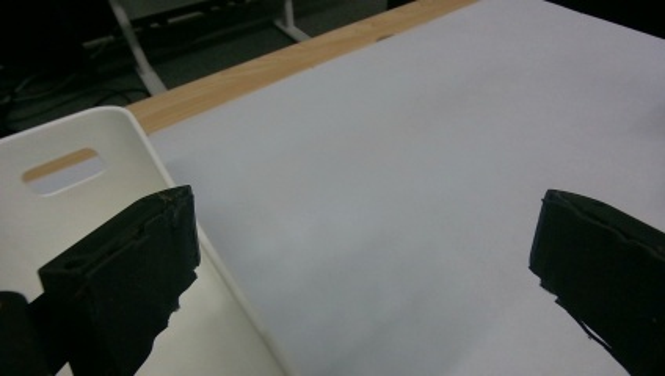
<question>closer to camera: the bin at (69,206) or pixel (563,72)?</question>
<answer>That's the bin at (69,206).</answer>
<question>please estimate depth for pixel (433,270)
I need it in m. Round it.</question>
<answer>That's 0.23 m.</answer>
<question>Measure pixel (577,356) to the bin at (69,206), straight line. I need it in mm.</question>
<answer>329 mm</answer>
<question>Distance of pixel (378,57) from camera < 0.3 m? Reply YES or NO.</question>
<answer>NO</answer>
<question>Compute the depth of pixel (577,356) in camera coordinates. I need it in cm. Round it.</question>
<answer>Depth: 20 cm.</answer>
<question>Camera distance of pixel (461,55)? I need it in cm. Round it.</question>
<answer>The depth is 42 cm.</answer>
